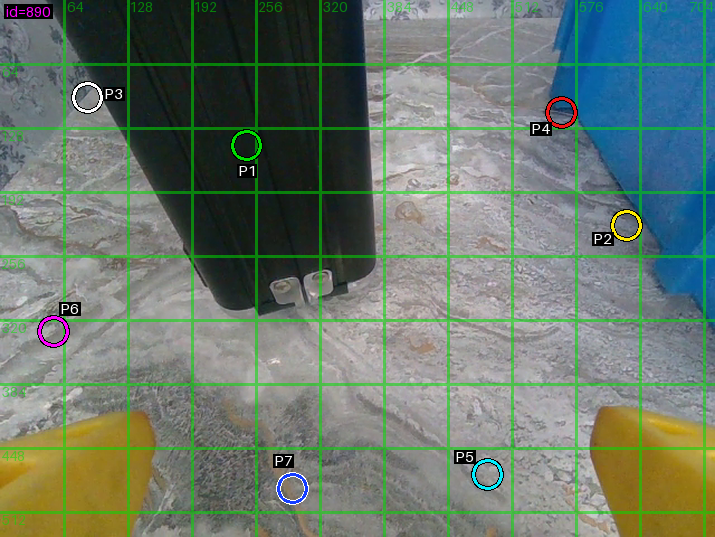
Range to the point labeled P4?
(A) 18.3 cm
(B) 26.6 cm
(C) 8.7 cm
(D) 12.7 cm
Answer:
B
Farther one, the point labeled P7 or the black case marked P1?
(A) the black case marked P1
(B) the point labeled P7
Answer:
B
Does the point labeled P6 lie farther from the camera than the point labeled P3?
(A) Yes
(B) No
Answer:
B
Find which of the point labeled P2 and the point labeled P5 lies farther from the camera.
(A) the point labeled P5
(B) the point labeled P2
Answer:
B
